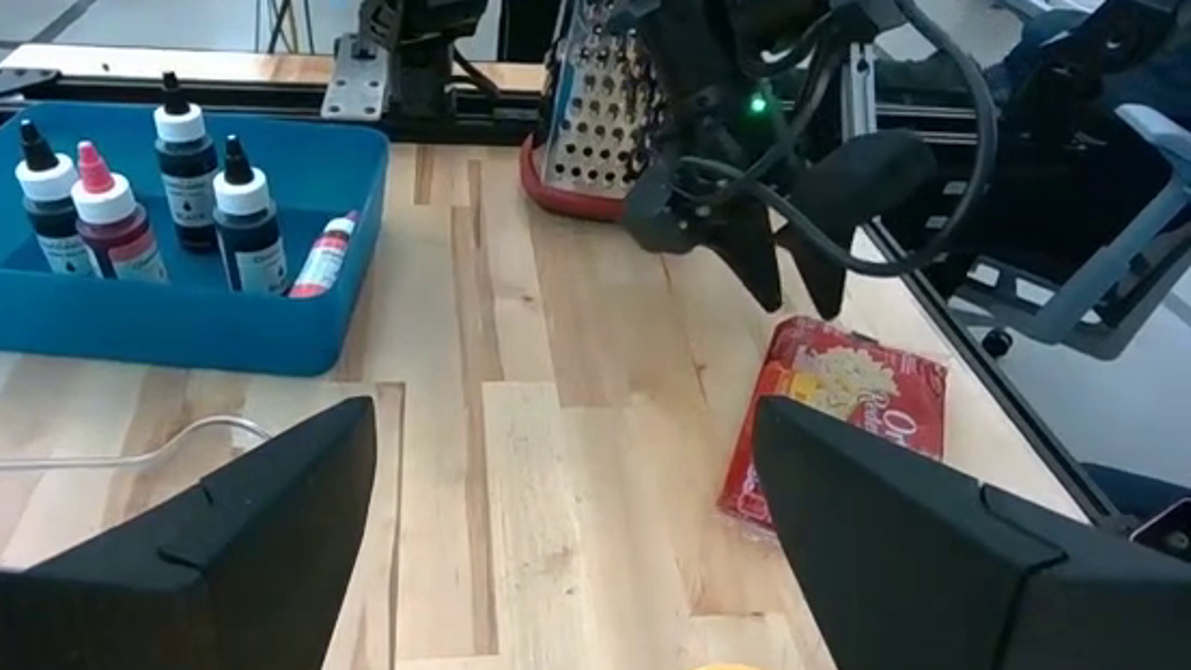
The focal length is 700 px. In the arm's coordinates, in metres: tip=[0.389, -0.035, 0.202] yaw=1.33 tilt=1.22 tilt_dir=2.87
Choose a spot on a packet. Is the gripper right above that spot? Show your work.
Packet: pixel (869, 384)
Where the gripper would land: below the image
Offset right in the image: about 0.211 m
Offset up in the image: about 0.200 m
Image right, in the arm's axes = (cos(yaw), sin(yaw)) = (cos(1.33), sin(1.33)) = (0.238, 0.971)
Image up, in the arm's axes = (-sin(yaw), cos(yaw)) = (-0.971, 0.238)
Move = offset right * image right + offset up * image up = 0.211 * (0.238, 0.971) + 0.200 * (-0.971, 0.238) = (-0.144, 0.252) m
New position = tip + move = (0.389, -0.035) + (-0.144, 0.252) = (0.245, 0.217) m
Distance to move = sqrt((-0.144)^2 + 0.252^2) = 0.290 m
Lined up (within 0.02 m)? 0.290 >= 0.02, so no
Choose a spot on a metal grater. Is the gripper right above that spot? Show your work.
Metal grater: pixel (591, 110)
Where the gripper would land: below the image
Offset right in the image: about 0.059 m
Offset up in the image: about 0.392 m
Image right, in the arm's axes = (cos(yaw), sin(yaw)) = (cos(1.33), sin(1.33)) = (0.238, 0.971)
Image up, in the arm's axes = (-sin(yaw), cos(yaw)) = (-0.971, 0.238)
Move = offset right * image right + offset up * image up = 0.059 * (0.238, 0.971) + 0.392 * (-0.971, 0.238) = (-0.367, 0.151) m
New position = tip + move = (0.389, -0.035) + (-0.367, 0.151) = (0.022, 0.116) m
Distance to move = sqrt((-0.367)^2 + 0.151^2) = 0.397 m
Lined up (within 0.02 m)? 0.397 >= 0.02, so no
